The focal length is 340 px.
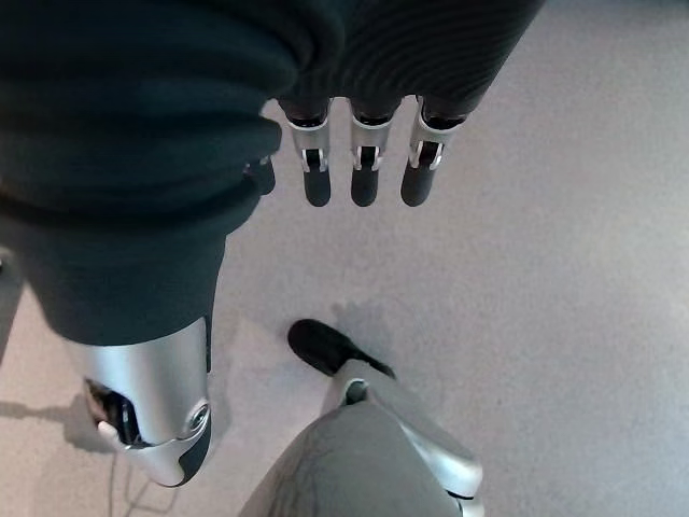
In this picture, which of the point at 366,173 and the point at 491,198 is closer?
the point at 366,173

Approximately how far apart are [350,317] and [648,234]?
0.59 meters

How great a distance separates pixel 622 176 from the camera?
2.173 feet

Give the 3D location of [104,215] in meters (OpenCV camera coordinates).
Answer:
(-0.040, -0.011, 0.061)

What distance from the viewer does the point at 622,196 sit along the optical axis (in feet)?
2.15

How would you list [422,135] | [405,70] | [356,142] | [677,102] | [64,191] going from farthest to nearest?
1. [677,102]
2. [356,142]
3. [422,135]
4. [405,70]
5. [64,191]

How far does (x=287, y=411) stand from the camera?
0.58 m

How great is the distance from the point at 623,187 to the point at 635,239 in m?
0.10

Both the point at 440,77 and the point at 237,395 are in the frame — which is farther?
the point at 237,395

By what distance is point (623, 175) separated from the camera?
0.66 metres

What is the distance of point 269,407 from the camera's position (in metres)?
0.58

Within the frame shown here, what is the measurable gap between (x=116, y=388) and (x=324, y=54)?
10.4cm

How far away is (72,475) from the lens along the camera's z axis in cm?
54.5

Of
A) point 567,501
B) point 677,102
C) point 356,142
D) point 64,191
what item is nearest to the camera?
point 64,191

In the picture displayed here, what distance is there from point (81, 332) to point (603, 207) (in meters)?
0.82

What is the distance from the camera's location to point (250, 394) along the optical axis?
0.58 m

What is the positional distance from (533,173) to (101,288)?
763mm

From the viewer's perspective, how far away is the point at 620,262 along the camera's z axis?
633mm

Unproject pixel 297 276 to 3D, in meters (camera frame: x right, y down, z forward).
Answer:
(-0.059, 0.002, 0.626)

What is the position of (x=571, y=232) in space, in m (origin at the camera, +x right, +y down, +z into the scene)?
(0.452, -0.080, 0.642)

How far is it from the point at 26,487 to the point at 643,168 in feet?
4.07

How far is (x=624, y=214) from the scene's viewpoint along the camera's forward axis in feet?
2.13

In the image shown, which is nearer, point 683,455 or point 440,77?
point 440,77
